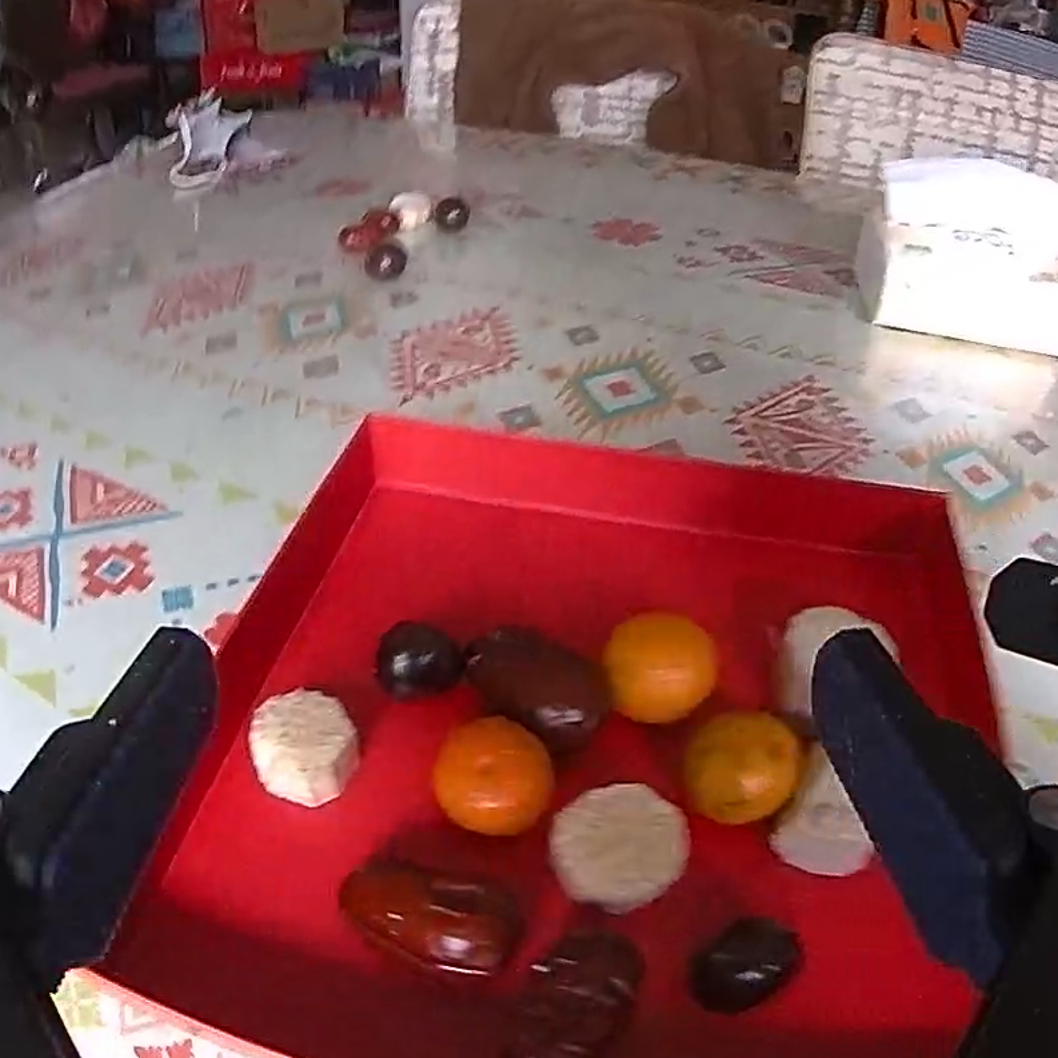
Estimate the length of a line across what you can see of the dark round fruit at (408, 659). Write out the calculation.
True size ≈ 2.6 cm
Edge pixels: (375, 665), (459, 650)
Apparent size = √((459 - 375)² + (665 - 650)²) = 85 px
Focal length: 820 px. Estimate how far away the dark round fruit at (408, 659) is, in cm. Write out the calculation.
Depth = focal length · true size / apparent size = 820 · 2.6 / 85 = 25.1 cm
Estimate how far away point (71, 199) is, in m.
0.672
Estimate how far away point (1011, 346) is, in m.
0.448
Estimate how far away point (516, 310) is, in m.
0.479
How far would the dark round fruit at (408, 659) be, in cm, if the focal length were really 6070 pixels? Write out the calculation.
Depth = focal length · true size / apparent size = 6070 · 2.6 / 85 = 185.7 cm
